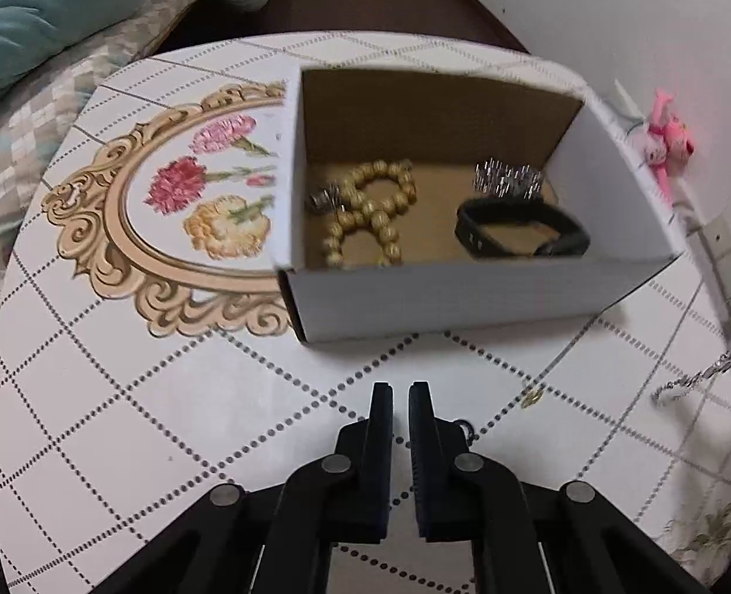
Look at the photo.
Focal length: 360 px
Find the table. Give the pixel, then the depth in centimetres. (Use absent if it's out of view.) x=160, y=428, 14.5 centimetres
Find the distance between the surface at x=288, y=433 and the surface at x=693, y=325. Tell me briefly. ~29.1 centimetres
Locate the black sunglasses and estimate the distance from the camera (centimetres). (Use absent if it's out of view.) absent
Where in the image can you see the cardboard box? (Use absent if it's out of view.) x=453, y=293
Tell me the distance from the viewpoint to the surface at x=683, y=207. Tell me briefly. Looks like 55.9 centimetres.
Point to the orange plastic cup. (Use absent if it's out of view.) absent
